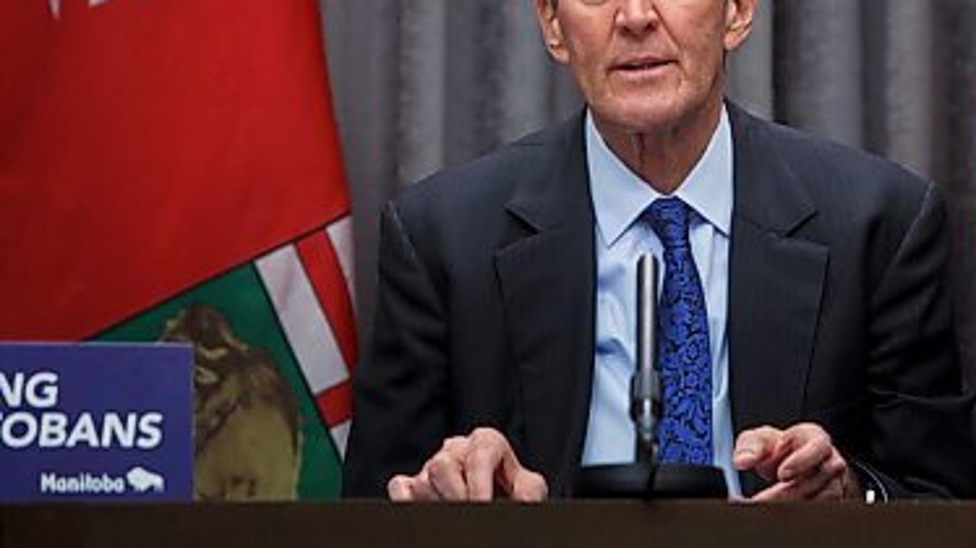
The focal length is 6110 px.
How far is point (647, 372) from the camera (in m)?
4.17
